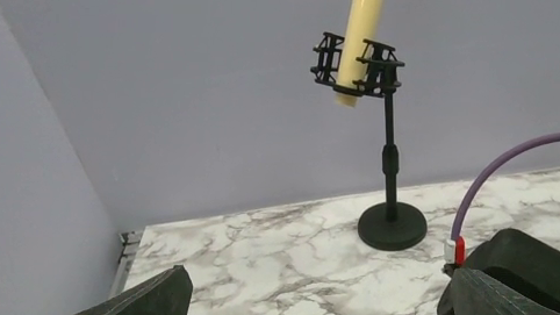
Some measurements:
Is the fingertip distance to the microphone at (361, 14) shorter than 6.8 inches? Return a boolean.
False
